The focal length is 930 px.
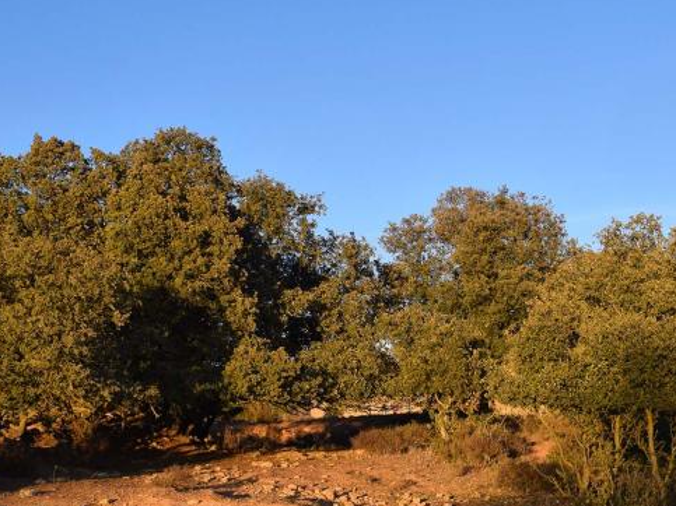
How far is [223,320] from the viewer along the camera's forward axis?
76.4ft

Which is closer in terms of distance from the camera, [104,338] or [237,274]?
[104,338]

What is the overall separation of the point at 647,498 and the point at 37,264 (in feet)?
43.6

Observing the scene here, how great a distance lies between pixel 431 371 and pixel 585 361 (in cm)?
747

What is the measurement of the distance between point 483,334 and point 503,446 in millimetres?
3551

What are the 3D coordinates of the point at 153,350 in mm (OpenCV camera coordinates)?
(-4156, 2220, 21947)

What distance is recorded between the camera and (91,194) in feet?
80.3

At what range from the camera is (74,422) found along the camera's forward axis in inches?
943

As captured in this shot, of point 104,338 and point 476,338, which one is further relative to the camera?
point 476,338

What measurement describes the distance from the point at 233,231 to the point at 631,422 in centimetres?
1084

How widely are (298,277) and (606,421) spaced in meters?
11.3

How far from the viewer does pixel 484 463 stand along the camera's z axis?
21.8 m

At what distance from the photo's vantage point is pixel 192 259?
22723 mm

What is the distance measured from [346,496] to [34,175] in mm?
12293

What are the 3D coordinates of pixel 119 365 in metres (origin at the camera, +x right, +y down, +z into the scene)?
(-4.58, 2.40, 20.54)

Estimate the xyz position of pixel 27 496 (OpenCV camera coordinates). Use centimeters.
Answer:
(-517, 411, 1647)

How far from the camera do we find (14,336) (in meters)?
18.7

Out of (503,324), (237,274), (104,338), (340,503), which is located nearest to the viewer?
(340,503)

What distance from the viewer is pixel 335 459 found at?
24.2 meters

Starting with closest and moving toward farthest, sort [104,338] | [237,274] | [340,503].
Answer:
[340,503] < [104,338] < [237,274]

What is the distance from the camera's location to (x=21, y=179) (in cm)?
2446

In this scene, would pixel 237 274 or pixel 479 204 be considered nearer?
pixel 237 274

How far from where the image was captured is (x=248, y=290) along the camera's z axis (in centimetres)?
2469
